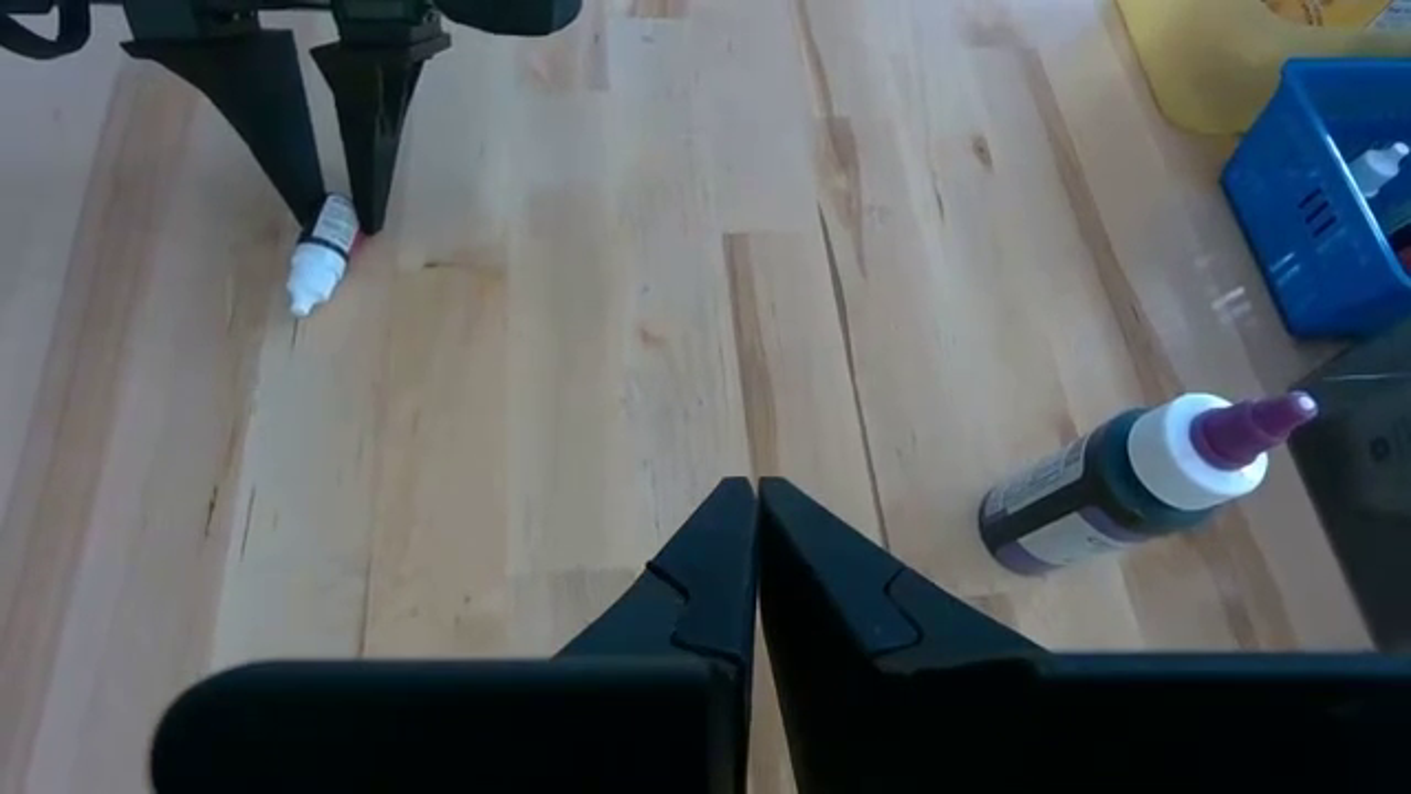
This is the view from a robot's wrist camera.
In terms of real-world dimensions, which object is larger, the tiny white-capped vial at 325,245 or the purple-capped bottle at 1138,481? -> purple-capped bottle
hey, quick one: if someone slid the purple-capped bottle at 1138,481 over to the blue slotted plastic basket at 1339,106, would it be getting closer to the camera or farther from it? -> farther
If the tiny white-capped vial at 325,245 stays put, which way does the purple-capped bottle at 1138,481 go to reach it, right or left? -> left
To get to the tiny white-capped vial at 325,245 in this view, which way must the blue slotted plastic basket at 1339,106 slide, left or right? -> left
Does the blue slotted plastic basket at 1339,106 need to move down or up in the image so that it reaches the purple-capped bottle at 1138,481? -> down
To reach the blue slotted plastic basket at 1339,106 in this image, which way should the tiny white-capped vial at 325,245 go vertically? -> up
